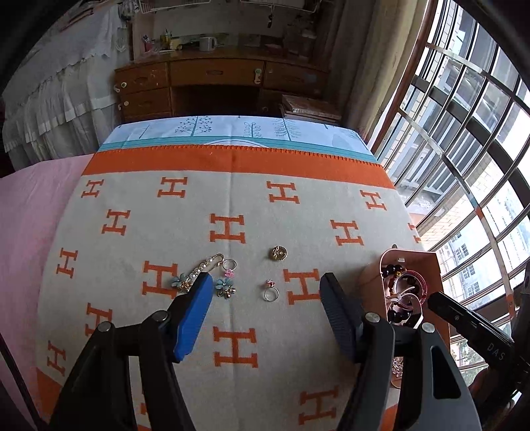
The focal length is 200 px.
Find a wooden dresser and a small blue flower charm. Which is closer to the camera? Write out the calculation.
Wooden dresser: pixel (227, 81), depth ≈ 85.6 cm
Small blue flower charm: pixel (225, 287), depth ≈ 22.1 cm
Comparison: 22.1 < 85.6
Answer: small blue flower charm
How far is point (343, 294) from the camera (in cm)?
9.2
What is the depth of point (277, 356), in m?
0.186
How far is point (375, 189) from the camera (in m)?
0.359
